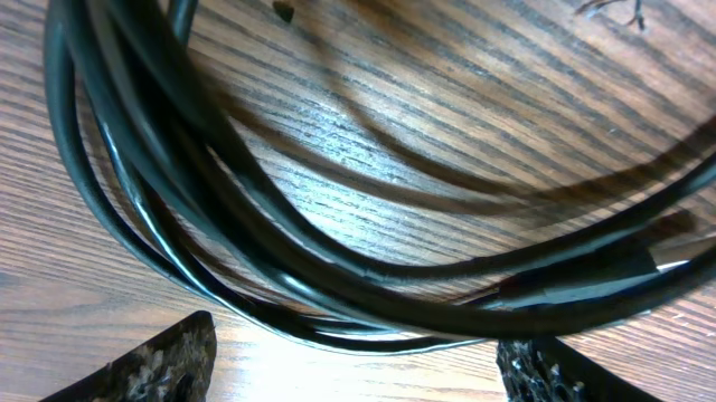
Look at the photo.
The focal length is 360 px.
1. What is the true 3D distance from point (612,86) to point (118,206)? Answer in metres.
The distance is about 0.110 metres.
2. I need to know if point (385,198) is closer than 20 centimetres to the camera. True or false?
true
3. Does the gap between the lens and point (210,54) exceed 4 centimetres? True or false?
true
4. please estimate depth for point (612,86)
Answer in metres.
0.064 metres, roughly.
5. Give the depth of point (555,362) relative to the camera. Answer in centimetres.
It's about 6.8 centimetres away.
